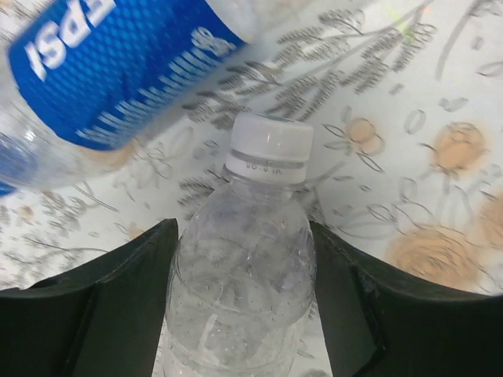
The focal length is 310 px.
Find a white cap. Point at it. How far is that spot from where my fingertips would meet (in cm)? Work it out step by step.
Where the fingertips would meet: at (242, 228), depth ≈ 14.9 cm
White cap: at (269, 152), depth ≈ 11.1 cm
Forward = object depth - fingertip depth = 11.1 - 14.9 = -3.8 cm
Right of the fingertips ≈ 1.0 cm
Down from the fingertips ≈ -3.2 cm
Distance = √(forward² + right² + down²) = √((-3.8)² + 1.0² + (-3.2)²) = 5.1 cm
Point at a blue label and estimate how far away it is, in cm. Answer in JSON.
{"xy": [98, 66], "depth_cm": 9.3}
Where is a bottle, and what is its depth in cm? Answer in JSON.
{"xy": [241, 290], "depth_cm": 12.4}
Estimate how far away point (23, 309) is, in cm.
4.7
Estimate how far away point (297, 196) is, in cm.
15.0
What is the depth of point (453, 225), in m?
0.133
